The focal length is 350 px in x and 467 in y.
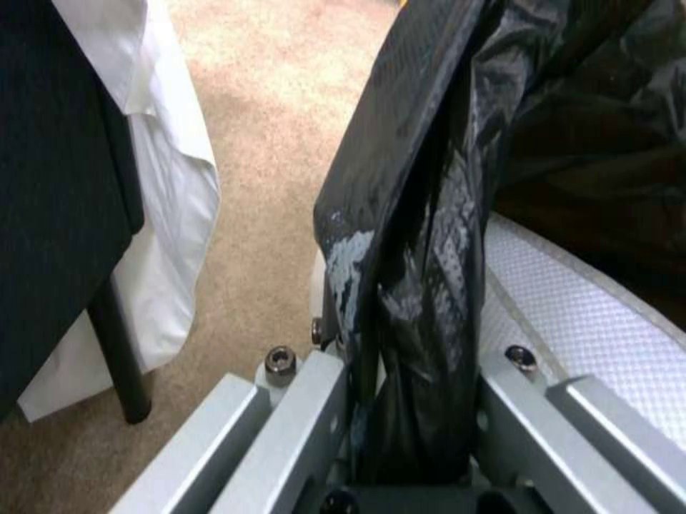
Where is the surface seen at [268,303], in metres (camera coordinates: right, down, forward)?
(-0.105, 0.047, 0.488)

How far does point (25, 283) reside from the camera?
0.571 ft

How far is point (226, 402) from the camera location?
0.077 metres

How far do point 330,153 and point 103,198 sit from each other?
0.525 metres

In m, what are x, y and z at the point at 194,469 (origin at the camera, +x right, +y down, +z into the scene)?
(-0.027, 0.029, 0.064)

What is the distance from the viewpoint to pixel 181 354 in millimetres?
425

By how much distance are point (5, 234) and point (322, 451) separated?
6.90 inches

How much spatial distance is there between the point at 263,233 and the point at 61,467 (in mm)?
321

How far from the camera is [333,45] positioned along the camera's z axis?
0.984 metres

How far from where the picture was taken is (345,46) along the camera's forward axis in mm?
1002

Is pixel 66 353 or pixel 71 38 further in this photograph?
pixel 66 353

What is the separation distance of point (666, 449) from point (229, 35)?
1.004 meters

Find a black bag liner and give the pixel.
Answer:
[429,215]

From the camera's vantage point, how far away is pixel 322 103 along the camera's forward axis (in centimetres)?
80.3

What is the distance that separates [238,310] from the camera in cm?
47.3

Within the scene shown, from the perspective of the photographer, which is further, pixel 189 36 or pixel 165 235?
pixel 189 36

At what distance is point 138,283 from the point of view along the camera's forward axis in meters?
0.311

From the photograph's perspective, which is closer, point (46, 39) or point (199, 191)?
point (46, 39)
